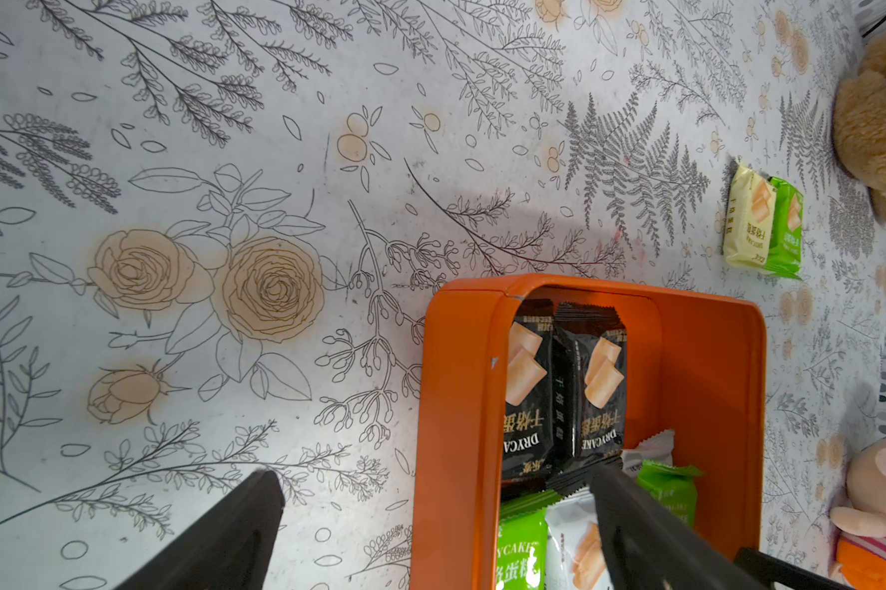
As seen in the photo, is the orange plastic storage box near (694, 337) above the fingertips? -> Yes.
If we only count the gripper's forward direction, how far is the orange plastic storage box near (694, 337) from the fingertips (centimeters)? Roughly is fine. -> 12 cm.
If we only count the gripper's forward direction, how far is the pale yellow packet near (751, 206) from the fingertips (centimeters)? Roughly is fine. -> 21 cm.
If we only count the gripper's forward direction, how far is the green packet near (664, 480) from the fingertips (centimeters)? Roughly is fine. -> 7 cm.
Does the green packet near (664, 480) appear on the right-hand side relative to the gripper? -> yes
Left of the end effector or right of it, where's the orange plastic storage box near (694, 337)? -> For the orange plastic storage box near (694, 337), it's right.
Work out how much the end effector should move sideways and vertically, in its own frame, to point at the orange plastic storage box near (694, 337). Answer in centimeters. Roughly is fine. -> The in-plane displacement from the gripper axis to the orange plastic storage box near (694, 337) amounts to 18 cm to the right and 4 cm down.
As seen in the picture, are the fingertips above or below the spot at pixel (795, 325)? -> In the picture, the fingertips are below the spot at pixel (795, 325).
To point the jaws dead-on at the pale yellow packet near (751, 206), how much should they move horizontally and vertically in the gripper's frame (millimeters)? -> The alignment correction needed for the pale yellow packet near (751, 206) in the end effector's frame is 262 mm to the right and 23 mm up.
